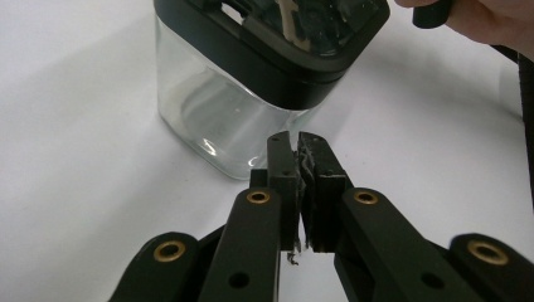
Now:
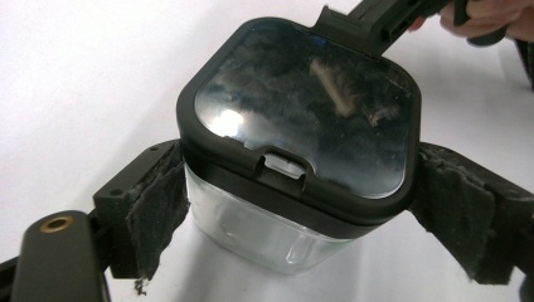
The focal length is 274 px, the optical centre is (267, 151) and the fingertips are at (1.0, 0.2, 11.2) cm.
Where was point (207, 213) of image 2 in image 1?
[167, 88]
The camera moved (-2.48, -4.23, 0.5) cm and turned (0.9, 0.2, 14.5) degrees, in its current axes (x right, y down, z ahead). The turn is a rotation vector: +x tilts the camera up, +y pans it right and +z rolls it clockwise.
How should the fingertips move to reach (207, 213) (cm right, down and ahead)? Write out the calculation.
Same point in image 1: (167, 88)
Lens distortion: small
With the camera's turn undone = (167, 88) rotated by (-0.9, -0.2, -14.5) degrees = (154, 119)
Shift in y = 119 - 213 = -94 px
Pixels from centre = 119 - 151 = -32 px
Depth = (focal length * move down - pixels from centre * move ahead) / shift = (274 * (-4.23) - (-32) * 0.5) / (-94) = (-1159.02 - (-16)) / (-94) = -1143.02 / (-94) = 12.2 cm
Right of the camera = (x - centre x) * depth / focal length = (207 - 267) * 12.2 / 274 = -2.7 cm
Down from the camera = (y - centre y) * depth / focal length = (213 - 151) * 12.2 / 274 = 2.8 cm
From the fingertips = (right, down, depth) - fingertips = (-2.7, 2.8, 12.2) - (1.0, 0.2, 11.2) = (-3.7, 2.6, 1.0) cm
Between the fingers? no
